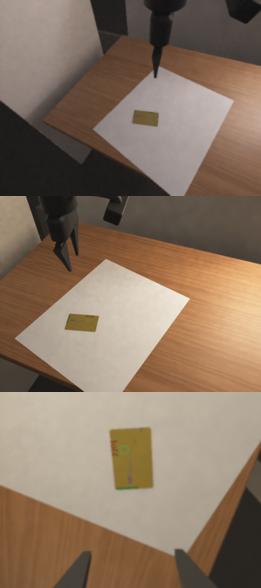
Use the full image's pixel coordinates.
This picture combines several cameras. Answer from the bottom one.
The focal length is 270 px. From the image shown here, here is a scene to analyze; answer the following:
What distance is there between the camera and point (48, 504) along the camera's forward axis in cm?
40.0

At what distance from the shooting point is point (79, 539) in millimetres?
424

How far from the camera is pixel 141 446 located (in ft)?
1.181

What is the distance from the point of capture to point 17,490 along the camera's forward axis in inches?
15.43

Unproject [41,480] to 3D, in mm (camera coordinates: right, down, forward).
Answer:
(-123, -14, 385)

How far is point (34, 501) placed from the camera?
0.399 meters

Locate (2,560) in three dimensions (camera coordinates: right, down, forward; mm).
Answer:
(-201, 110, 444)

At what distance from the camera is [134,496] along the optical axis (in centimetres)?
39.2

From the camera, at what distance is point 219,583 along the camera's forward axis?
163.2 centimetres

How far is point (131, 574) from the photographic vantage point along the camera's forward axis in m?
0.450

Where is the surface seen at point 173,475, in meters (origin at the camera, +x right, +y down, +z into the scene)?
(0.059, -0.021, 0.376)

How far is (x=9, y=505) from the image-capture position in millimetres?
403
